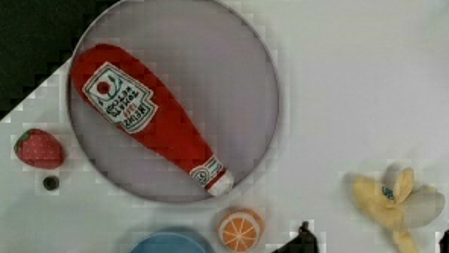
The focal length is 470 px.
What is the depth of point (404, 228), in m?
0.570
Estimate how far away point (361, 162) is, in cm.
57.9
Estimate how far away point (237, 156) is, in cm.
57.7
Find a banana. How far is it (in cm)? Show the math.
Position in the image: (395, 206)
Opposite edges: (380, 225), (424, 185)
Size in the image = √((424 - 380)² + (225 - 185)²) = 59 px
True size ≈ 7.4 cm
Depth = focal length · true size / size in the image = 470 · 7.4 / 59 = 58.9 cm
